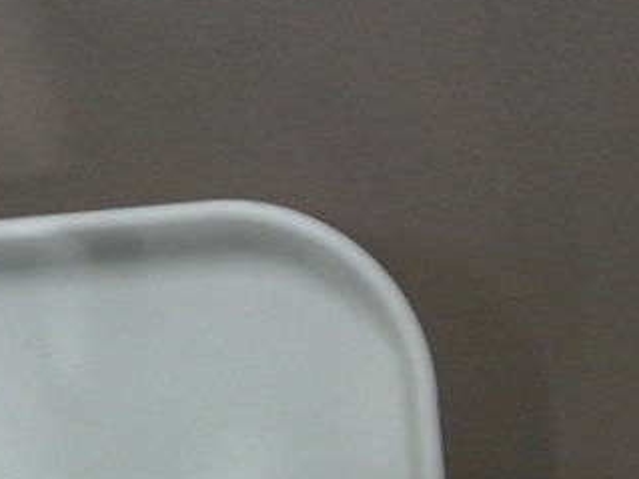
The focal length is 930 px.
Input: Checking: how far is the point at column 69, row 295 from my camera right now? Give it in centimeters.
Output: 17.0
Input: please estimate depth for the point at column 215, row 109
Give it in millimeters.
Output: 166
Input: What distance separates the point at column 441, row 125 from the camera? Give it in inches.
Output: 6.4
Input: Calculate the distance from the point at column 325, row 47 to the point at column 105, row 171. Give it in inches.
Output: 1.8
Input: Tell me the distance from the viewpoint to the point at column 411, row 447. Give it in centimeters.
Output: 16.4
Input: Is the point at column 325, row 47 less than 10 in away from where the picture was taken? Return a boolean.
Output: true
